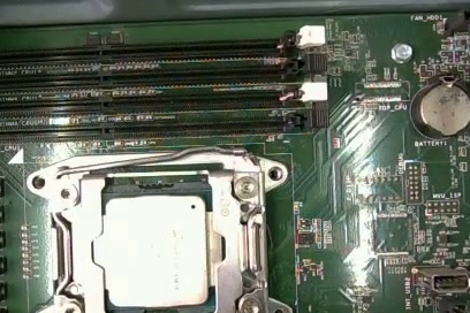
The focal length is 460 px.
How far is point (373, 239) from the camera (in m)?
0.180
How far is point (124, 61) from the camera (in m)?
0.180
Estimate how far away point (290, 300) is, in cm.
18.1
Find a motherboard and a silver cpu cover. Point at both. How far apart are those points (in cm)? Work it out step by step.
Motherboard: at (61, 208), depth ~ 17.7 cm
Silver cpu cover: at (161, 260), depth ~ 17.4 cm
Difference in the image plane ~ 4.4 cm
Depth difference = 17.7 - 17.4 = 0.3 cm
Distance = sqrt(difference in the image plane**2 + depth difference**2) = sqrt(4.4**2 + 0.3**2) = 4.4 cm
